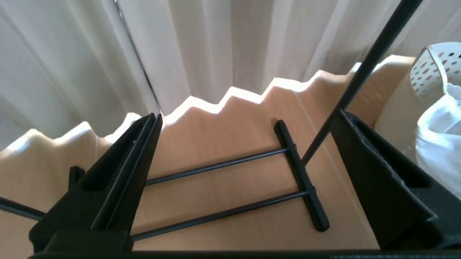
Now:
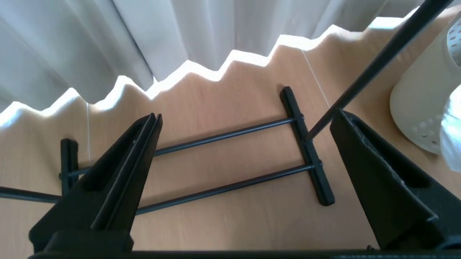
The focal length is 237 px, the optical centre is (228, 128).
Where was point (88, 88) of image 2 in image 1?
[100, 121]
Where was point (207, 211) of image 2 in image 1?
[206, 236]
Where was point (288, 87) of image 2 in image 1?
[281, 120]
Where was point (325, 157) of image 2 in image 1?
[318, 183]
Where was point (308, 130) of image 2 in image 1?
[301, 158]
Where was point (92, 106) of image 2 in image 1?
[101, 139]
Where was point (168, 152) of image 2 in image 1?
[170, 179]
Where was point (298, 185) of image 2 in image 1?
[294, 212]
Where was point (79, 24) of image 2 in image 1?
[101, 65]
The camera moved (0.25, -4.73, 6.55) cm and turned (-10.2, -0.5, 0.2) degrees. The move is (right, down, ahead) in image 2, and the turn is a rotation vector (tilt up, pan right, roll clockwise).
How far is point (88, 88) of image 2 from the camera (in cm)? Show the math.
In image 1: (100, 121)
Lens distortion: small
Without the rotation = (100, 121) rotated by (10.2, 0.5, -0.2) degrees = (100, 79)
Disparity in x = 100 - 88 = 12 px
Pixels from centre = 100 - 228 = -128 px
Depth = (focal length * move right - pixels from centre * move ahead) / disparity = (237 * 0.25 - (-128) * 6.55) / 12 = (59.25 - (-838.4)) / 12 = 897.65 / 12 = 74.8 cm
